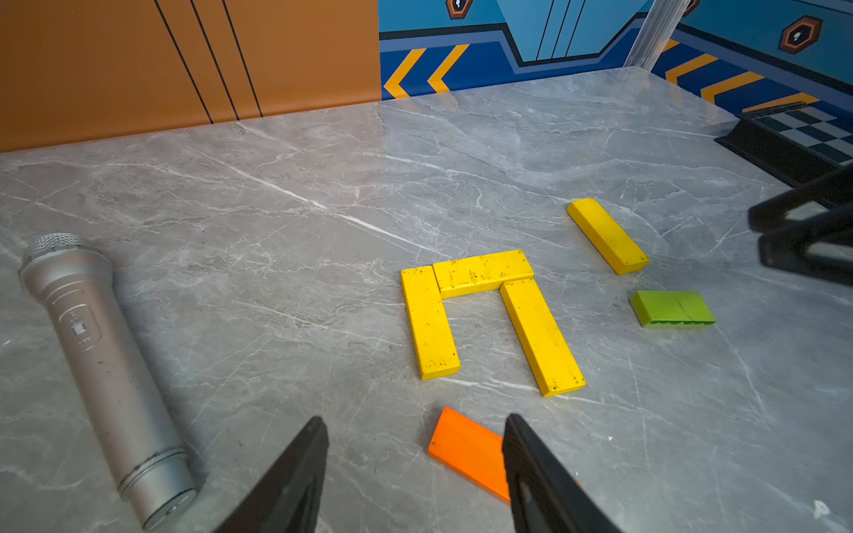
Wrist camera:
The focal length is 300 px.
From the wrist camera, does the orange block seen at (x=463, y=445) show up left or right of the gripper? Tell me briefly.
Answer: Right!
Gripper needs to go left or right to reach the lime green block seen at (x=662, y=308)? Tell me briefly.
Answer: Right.
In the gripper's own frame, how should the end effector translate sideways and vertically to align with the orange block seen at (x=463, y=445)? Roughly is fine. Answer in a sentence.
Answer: Move the gripper 1 in right and 4 in down.
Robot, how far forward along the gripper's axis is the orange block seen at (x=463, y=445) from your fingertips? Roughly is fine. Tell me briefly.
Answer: Roughly 2 in.
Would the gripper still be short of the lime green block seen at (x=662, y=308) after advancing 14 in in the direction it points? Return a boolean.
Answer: False
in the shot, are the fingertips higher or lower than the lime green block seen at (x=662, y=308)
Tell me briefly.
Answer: In the shot, the fingertips appear lower than the lime green block seen at (x=662, y=308).
